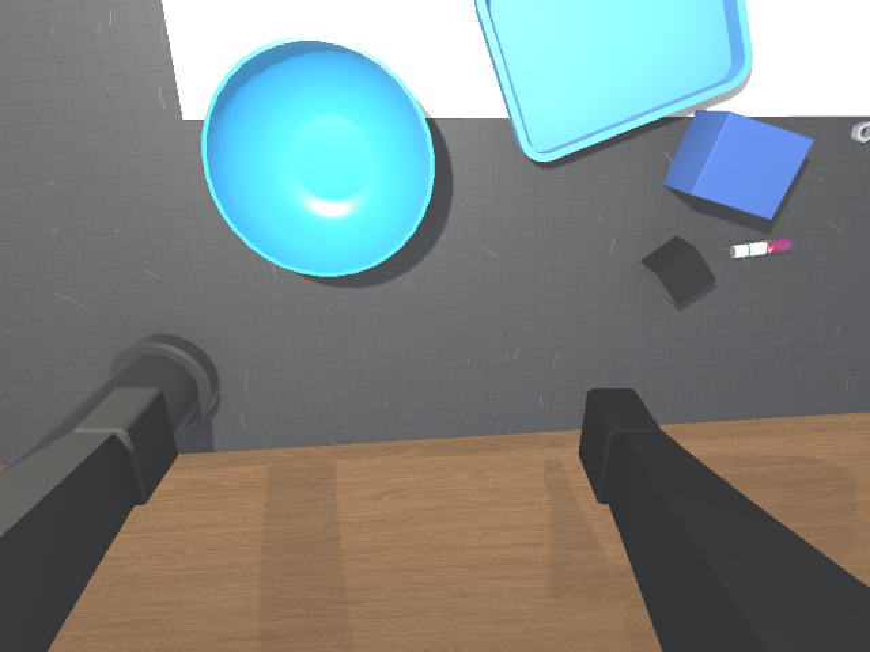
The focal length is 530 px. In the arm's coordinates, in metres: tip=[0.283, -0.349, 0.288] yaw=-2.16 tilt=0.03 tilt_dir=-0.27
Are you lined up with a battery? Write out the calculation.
Battery: at (760, 247)
Spot straight below the gripper: (418, 188)
Gap right in the image ≈ 0.276 m
Gap up in the image ≈ -0.048 m
Image right, in the arm's axes = (cos(yaw), sin(yaw)) = (cos(-2.16), sin(-2.16)) = (-0.556, -0.831)
Image up, in the arm's axes = (-sin(yaw), cos(yaw)) = (0.831, -0.556)
Move = gap right × image right + gap up × image up = 0.276 × (-0.556, -0.831) + (-0.048) × (0.831, -0.556) = (-0.193, -0.203) m
Goal = tip + move = (0.283, -0.349) + (-0.193, -0.203) = (0.090, -0.552) m
Length of the move = √((-0.193)² + (-0.203)²) = 0.280 m
Lined up (within 0.02 m)? 0.280 ≥ 0.02, so no
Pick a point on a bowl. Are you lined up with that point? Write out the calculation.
Bowl: at (318, 155)
Spot straight below the gripper: (418, 188)
Gap right in the image ≈ -0.077 m
Gap up in the image ≈ 0.020 m
Image right, in the arm's axes = (cos(yaw), sin(yaw)) = (cos(-2.16), sin(-2.16)) = (-0.556, -0.831)
Image up, in the arm's axes = (-sin(yaw), cos(yaw)) = (0.831, -0.556)
Move = gap right × image right + gap up × image up = -0.077 × (-0.556, -0.831) + 0.020 × (0.831, -0.556) = (0.059, 0.053) m
Goal = tip + move = (0.283, -0.349) + (0.059, 0.053) = (0.342, -0.296) m
Length of the move = √(0.059² + 0.053²) = 0.079 m
Lined up (within 0.02 m)? 0.079 ≥ 0.02, so no
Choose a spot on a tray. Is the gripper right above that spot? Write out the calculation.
Tray: at (608, 64)
Spot straight below the gripper: (418, 188)
Gap right in the image ≈ 0.136 m
Gap up in the image ≈ 0.085 m
Image right, in the arm's axes = (cos(yaw), sin(yaw)) = (cos(-2.16), sin(-2.16)) = (-0.556, -0.831)
Image up, in the arm's axes = (-sin(yaw), cos(yaw)) = (0.831, -0.556)
Move = gap right × image right + gap up × image up = 0.136 × (-0.556, -0.831) + 0.085 × (0.831, -0.556) = (-0.005, -0.160) m
Goal = tip + move = (0.283, -0.349) + (-0.005, -0.160) = (0.278, -0.509) m
Length of the move = √((-0.005)² + (-0.160)²) = 0.160 m
Lined up (within 0.02 m)? 0.160 ≥ 0.02, so no
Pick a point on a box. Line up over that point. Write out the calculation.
Box: at (737, 162)
Spot straight below the gripper: (418, 188)
Gap right in the image ≈ 0.218 m
Gap up in the image ≈ 0.023 m
Image right, in the arm's axes = (cos(yaw), sin(yaw)) = (cos(-2.16), sin(-2.16)) = (-0.556, -0.831)
Image up, in the arm's axes = (-sin(yaw), cos(yaw)) = (0.831, -0.556)
Move = gap right × image right + gap up × image up = 0.218 × (-0.556, -0.831) + 0.023 × (0.831, -0.556) = (-0.102, -0.194) m
Goal = tip + move = (0.283, -0.349) + (-0.102, -0.194) = (0.181, -0.543) m
Length of the move = √((-0.102)² + (-0.194)²) = 0.219 m
Lined up to begin with (within 0.02 m)? 0.219 ≥ 0.02, so no
